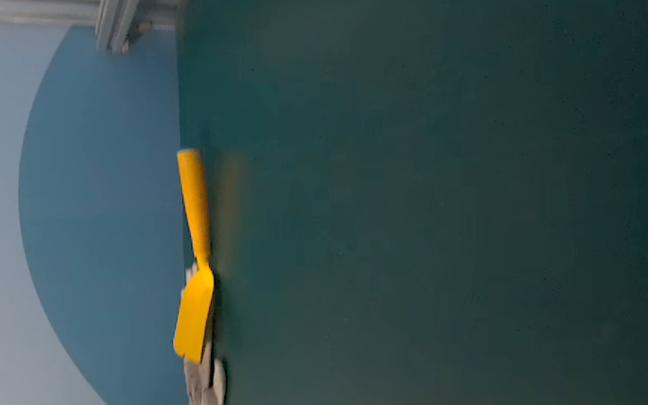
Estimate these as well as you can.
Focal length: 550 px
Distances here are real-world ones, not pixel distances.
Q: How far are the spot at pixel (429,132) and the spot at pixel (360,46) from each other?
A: around 2.8 inches
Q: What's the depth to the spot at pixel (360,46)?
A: around 11.5 inches
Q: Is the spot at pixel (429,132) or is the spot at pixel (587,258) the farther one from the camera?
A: the spot at pixel (429,132)
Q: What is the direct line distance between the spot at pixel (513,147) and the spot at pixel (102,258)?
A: around 22.9 inches
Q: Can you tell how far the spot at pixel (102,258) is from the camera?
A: around 26.2 inches
